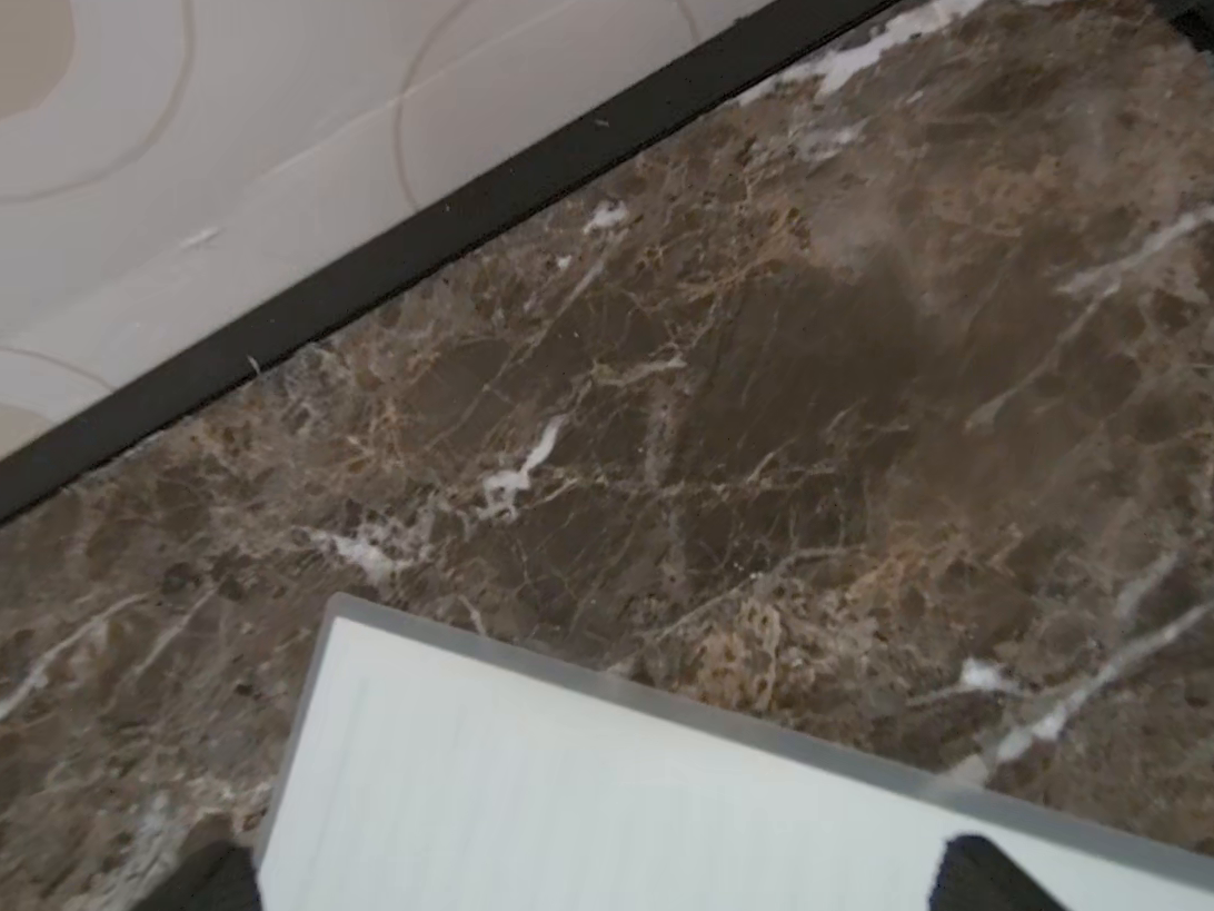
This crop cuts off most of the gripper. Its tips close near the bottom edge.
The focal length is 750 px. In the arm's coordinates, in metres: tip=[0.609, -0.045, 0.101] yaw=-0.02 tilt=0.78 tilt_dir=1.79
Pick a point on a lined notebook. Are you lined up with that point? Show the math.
Lined notebook: pixel (595, 889)
Going straight down, the gripper lands at: (675, 800)
Error right in the picture: about -0.019 m
Error up in the picture: about -0.018 m
Picture right, in the arm's axes = (cos(yaw), sin(yaw)) = (cos(-0.02), sin(-0.02)) = (1.000, -0.020)
Picture up, in the arm's axes = (-sin(yaw), cos(yaw)) = (0.020, 1.000)
Move = error right * picture right + error up * picture up = -0.019 * (1.000, -0.020) + (-0.018) * (0.020, 1.000) = (-0.019, -0.018) m
Target = tip + move = (0.609, -0.045) + (-0.019, -0.018) = (0.590, -0.063) m
Length of the move = sqrt((-0.019)^2 + (-0.018)^2) = 0.026 m
Lined up (within 0.02 m)? 0.026 >= 0.02, so no
